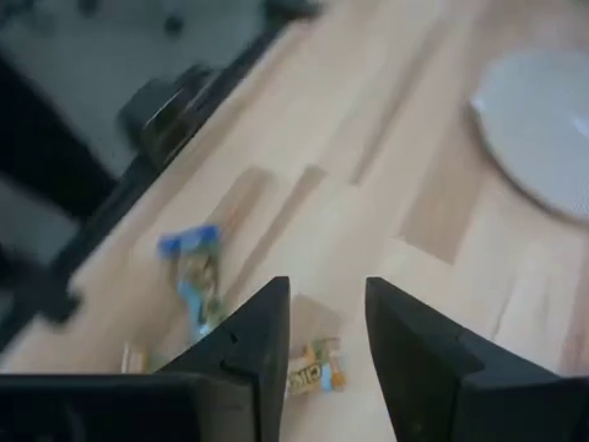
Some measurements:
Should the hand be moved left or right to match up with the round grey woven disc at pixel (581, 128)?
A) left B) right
B

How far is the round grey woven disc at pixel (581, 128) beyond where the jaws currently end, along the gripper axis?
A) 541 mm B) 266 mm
B

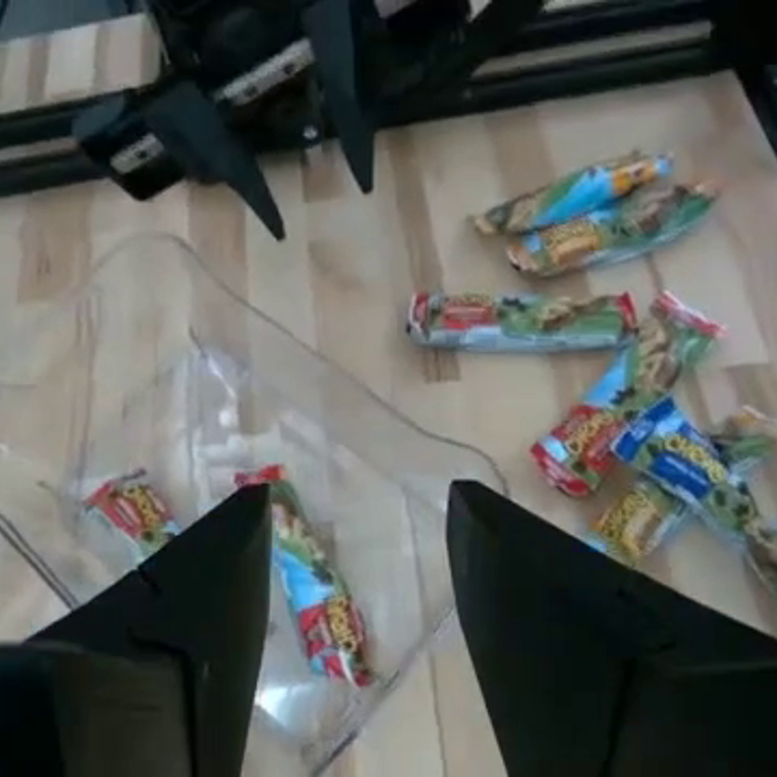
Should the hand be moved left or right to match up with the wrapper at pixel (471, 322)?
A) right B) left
A

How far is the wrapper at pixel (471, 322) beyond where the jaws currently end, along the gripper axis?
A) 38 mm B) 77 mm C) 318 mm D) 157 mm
C

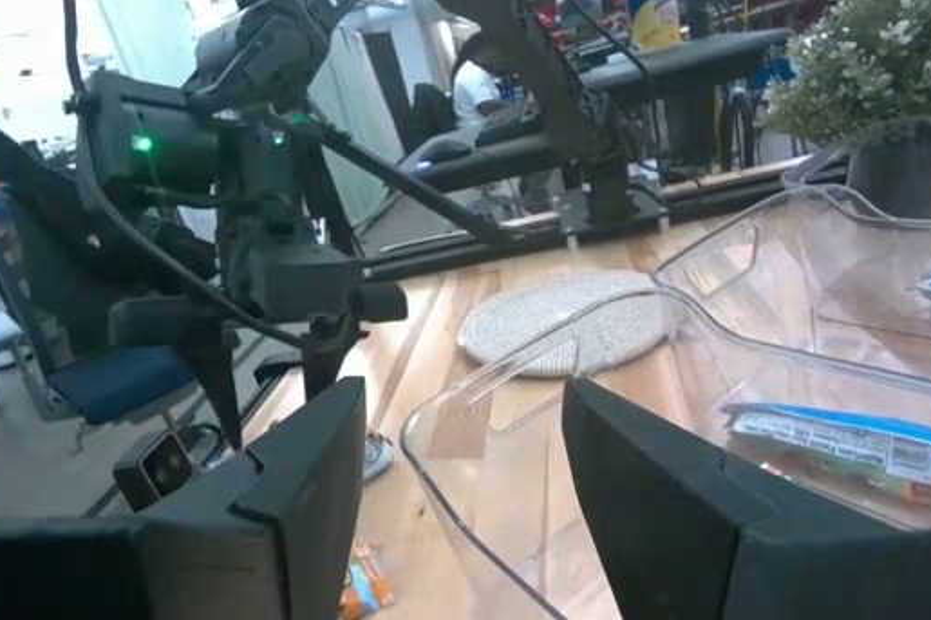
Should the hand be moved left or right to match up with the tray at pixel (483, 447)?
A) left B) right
B

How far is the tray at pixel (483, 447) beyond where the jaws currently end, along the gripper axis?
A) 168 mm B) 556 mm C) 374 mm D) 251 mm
D

